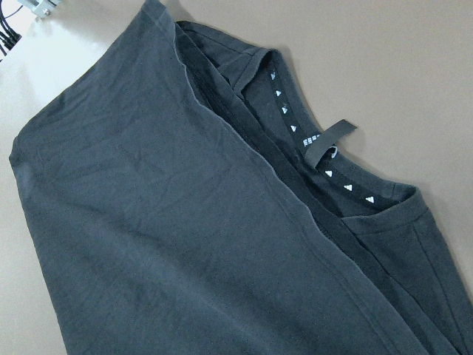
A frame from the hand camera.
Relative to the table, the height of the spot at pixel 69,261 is 2.0 centimetres.
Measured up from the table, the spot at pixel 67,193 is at 2.0 centimetres.
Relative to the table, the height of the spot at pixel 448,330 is 0.0 centimetres.
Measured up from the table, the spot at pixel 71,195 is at 2.0 centimetres.
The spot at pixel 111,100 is 1.7 centimetres above the table.
